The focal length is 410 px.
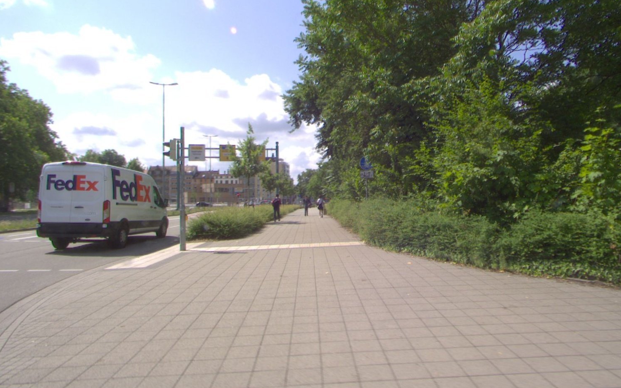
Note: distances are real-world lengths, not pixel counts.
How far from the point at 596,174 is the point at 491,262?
2295 millimetres

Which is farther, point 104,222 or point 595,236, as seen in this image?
point 104,222

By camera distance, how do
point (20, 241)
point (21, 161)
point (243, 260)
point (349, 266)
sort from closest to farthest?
point (349, 266)
point (243, 260)
point (20, 241)
point (21, 161)

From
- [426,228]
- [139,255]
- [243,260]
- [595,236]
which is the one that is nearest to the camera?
[595,236]

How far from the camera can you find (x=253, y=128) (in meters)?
25.3

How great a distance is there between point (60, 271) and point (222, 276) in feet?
12.5

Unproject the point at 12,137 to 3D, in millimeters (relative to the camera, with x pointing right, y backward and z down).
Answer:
(-28518, -41175, -5178)

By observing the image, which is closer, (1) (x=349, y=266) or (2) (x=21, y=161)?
(1) (x=349, y=266)

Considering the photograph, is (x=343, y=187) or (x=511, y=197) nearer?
(x=511, y=197)

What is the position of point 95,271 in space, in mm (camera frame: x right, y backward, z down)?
(-4498, -8850, 1571)

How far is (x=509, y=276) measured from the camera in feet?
22.3

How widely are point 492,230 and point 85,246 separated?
486 inches

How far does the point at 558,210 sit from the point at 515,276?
1955 millimetres

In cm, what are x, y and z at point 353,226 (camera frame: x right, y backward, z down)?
(170, -1577, 120)

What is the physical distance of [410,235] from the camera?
9.41 metres

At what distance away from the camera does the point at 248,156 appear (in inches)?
996

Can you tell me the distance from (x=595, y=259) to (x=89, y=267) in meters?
10.1

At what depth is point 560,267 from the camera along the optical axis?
660 cm

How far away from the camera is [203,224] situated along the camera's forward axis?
1549cm

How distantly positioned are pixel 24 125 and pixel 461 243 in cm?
4661

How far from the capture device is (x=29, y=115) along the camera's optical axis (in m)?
51.4

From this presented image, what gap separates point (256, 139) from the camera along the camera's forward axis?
2557 cm

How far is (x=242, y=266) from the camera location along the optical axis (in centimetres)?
881
